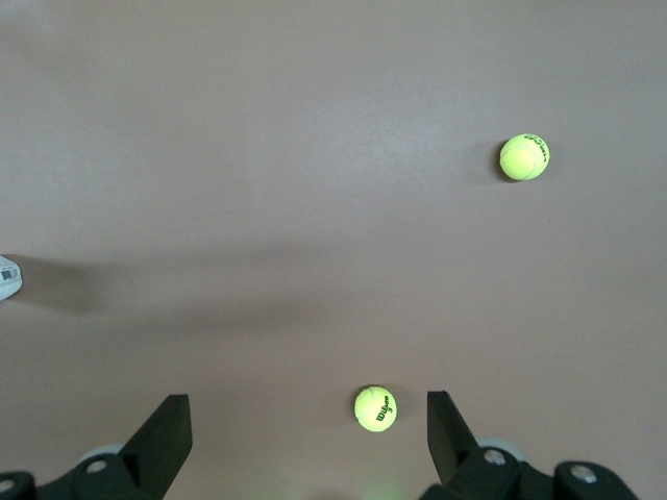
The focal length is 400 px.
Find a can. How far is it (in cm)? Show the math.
Position in the image: (5, 279)
Edges: (11, 260), (11, 296)
Span in the image = 296 - 260 = 36 px
Physical span: about 5.7 cm
Distance from the camera = focal length * physical span / span in the image = 400 * 5.7 / 36 = 63.3 cm
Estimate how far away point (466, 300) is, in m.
0.66
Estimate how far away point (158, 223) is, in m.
0.64
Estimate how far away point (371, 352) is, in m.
0.68
